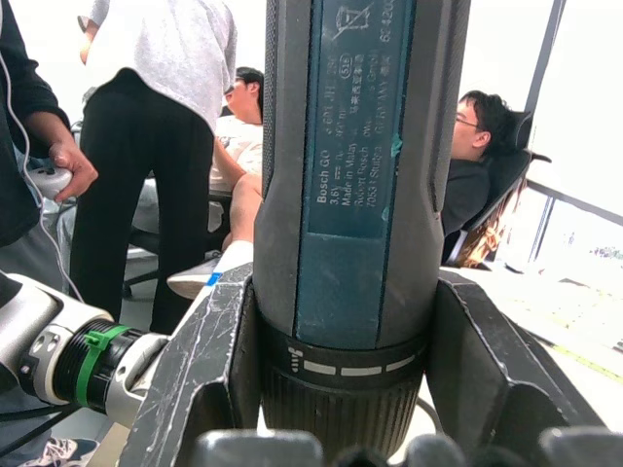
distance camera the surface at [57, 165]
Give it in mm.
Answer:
646 mm.
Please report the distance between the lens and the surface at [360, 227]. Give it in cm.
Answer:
6.3 cm.
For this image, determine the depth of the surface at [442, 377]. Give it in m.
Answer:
0.075 m.
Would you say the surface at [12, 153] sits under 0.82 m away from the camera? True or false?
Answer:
True.
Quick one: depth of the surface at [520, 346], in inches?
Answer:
2.4 in.
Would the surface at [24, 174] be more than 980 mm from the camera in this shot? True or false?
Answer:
False.
